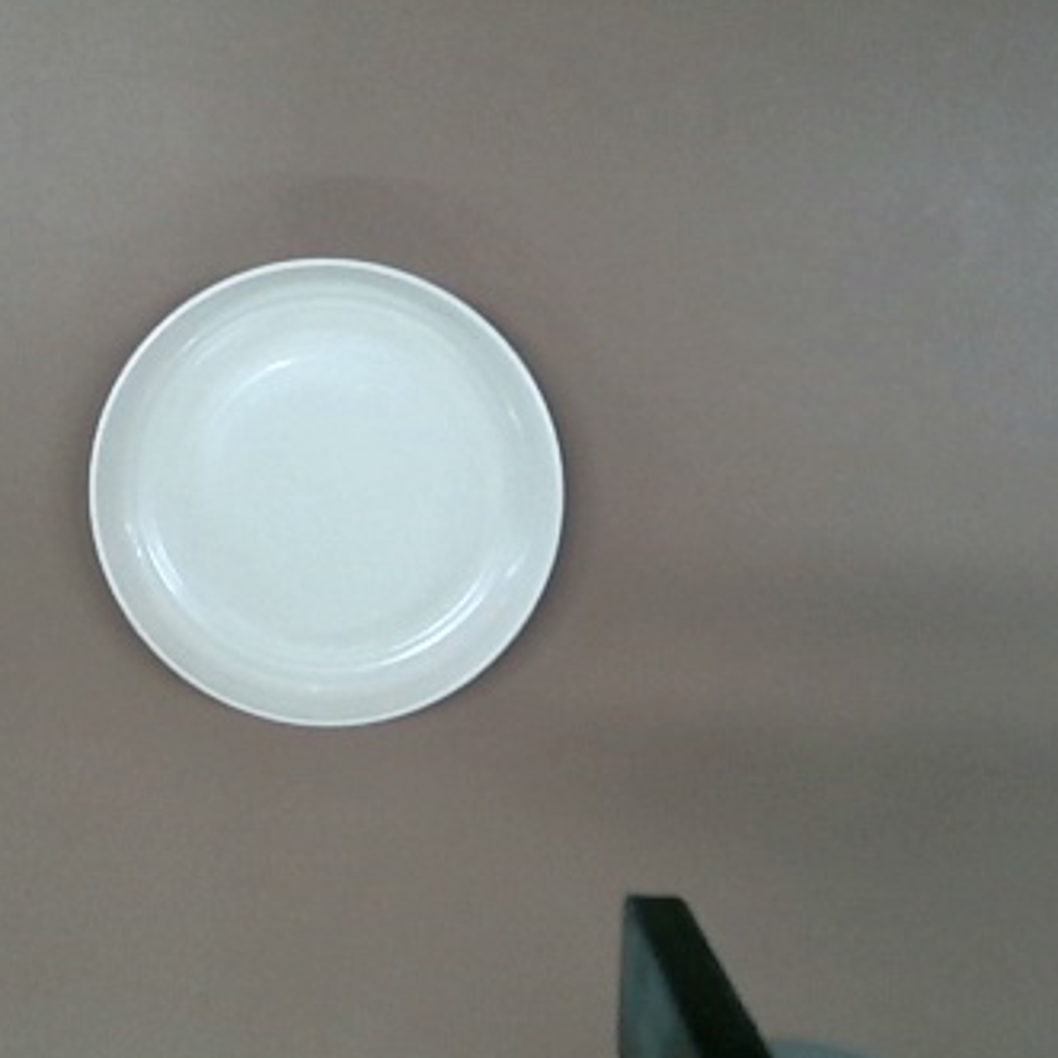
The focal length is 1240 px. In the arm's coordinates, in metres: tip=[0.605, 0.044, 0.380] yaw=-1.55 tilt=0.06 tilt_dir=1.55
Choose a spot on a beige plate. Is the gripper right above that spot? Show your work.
Beige plate: at (327, 490)
Going straight down, the gripper lands at: (366, 510)
Gap right in the image ~ -0.017 m
Gap up in the image ~ 0.009 m
Image right, in the arm's axes = (cos(yaw), sin(yaw)) = (cos(-1.55), sin(-1.55)) = (0.021, -1.000)
Image up, in the arm's axes = (-sin(yaw), cos(yaw)) = (1.000, 0.021)
Move = gap right * image right + gap up * image up = -0.017 * (0.021, -1.000) + 0.009 * (1.000, 0.021) = (0.009, 0.017) m
Goal = tip + move = (0.605, 0.044) + (0.009, 0.017) = (0.614, 0.061) m
Distance to move = sqrt(0.009**2 + 0.017**2) = 0.019 m
Lined up (within 0.02 m)? 0.019 < 0.02, so yes
